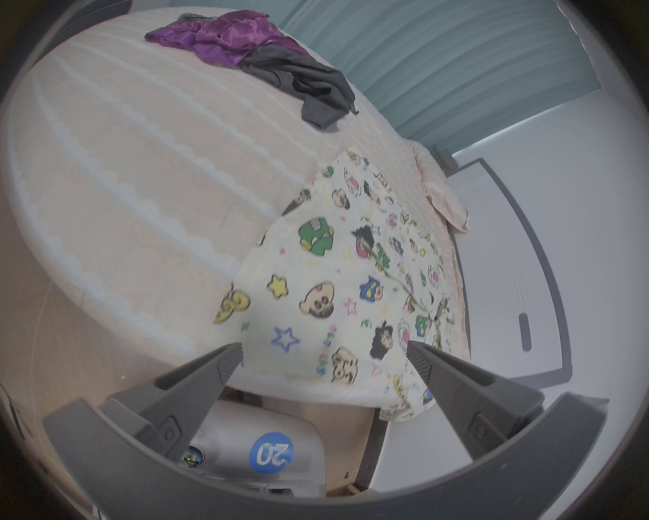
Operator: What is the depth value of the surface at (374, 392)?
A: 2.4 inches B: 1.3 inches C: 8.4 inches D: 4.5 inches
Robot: C: 8.4 inches
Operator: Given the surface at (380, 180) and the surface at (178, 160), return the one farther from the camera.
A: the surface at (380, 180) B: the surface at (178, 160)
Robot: A: the surface at (380, 180)
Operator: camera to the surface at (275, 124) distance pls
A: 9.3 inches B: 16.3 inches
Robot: A: 9.3 inches
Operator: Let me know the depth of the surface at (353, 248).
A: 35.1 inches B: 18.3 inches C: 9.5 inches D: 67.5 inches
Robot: C: 9.5 inches
